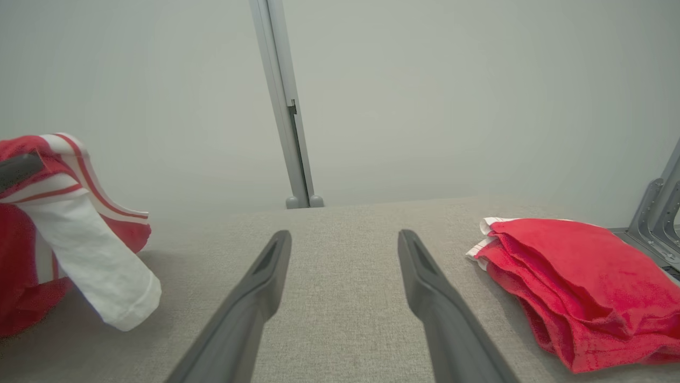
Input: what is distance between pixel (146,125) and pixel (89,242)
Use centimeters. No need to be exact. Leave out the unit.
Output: 68
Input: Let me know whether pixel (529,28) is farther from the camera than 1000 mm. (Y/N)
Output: N
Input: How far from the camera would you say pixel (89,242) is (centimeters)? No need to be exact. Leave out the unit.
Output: 17
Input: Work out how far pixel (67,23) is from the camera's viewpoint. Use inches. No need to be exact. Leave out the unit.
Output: 24
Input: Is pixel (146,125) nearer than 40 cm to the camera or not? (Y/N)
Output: N
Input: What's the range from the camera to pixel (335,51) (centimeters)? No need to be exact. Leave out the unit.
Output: 62
